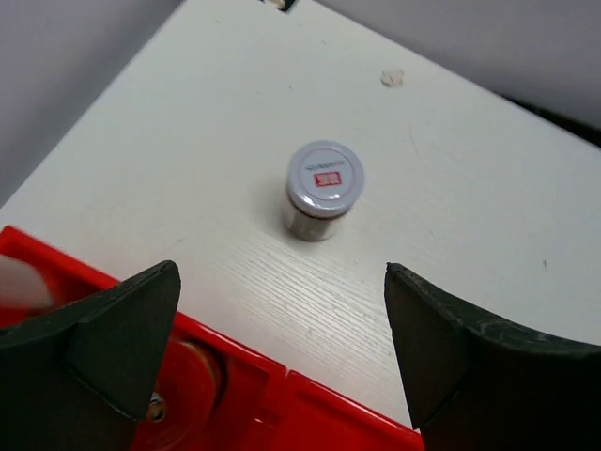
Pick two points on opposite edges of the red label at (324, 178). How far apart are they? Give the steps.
True size ~ 2.1 cm
Edge pixels: (314, 180), (340, 177)
Size in the image = sqrt((340 - 314)**2 + (180 - 177)**2) = 26 px
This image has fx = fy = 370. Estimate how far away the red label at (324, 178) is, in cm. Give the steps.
Distance = focal length * true size / size in the image = 370 * 2.1 / 26 = 29.9 cm
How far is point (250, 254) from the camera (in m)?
0.365
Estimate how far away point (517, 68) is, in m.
0.432
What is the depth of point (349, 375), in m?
0.340
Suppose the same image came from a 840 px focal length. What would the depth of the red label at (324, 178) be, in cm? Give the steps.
Distance = focal length * true size / size in the image = 840 * 2.1 / 26 = 67.8 cm
